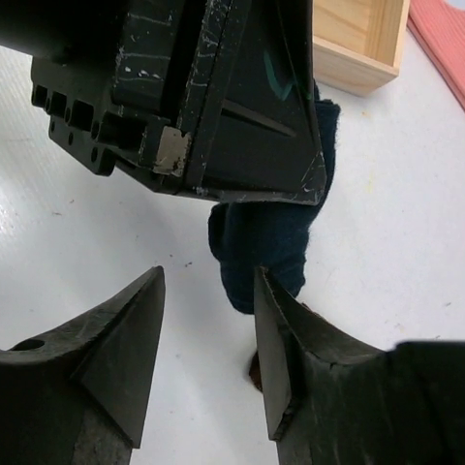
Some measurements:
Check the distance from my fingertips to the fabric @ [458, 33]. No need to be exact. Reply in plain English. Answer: The distance from the fingertips to the fabric @ [458, 33] is 16 in.
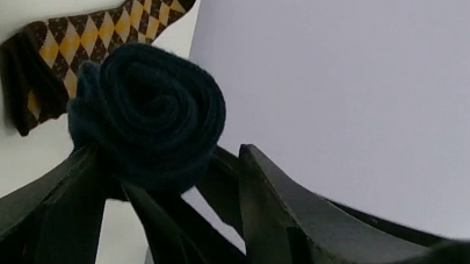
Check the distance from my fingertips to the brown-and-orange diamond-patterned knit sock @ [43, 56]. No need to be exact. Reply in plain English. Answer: The distance from the fingertips to the brown-and-orange diamond-patterned knit sock @ [43, 56] is 9 in.
